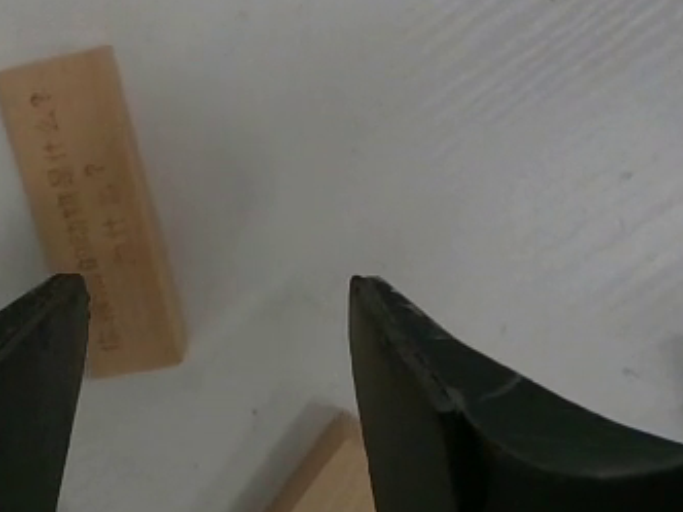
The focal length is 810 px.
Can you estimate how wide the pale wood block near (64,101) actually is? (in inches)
~1 in
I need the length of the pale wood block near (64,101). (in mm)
~74 mm
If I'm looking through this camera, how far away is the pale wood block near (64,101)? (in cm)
~17 cm
